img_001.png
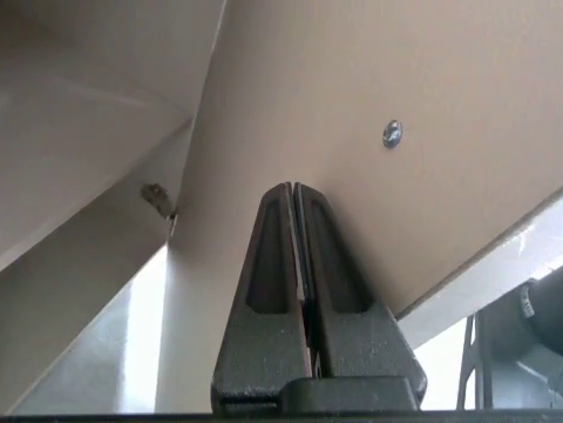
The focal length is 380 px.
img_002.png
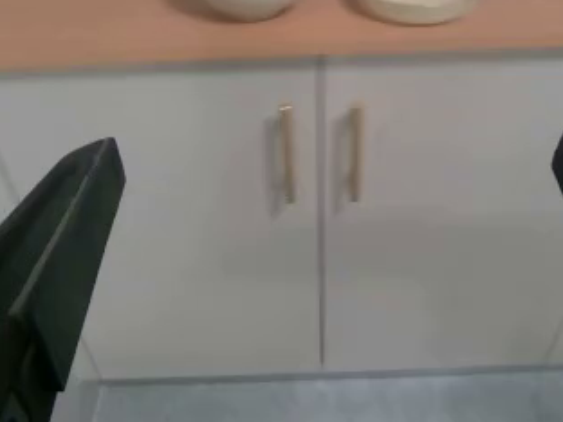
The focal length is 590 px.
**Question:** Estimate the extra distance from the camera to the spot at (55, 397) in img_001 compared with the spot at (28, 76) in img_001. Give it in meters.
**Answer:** About 0.161m.

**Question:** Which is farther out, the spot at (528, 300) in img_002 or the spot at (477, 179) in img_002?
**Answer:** The spot at (528, 300) in img_002.

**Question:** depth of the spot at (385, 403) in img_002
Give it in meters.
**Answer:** About 1.092m.

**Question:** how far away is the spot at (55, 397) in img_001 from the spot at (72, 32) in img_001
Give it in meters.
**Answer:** About 0.517m.

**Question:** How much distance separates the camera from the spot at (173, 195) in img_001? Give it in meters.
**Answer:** About 0.577m.

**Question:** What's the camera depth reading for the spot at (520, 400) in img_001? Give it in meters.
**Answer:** About 0.357m.

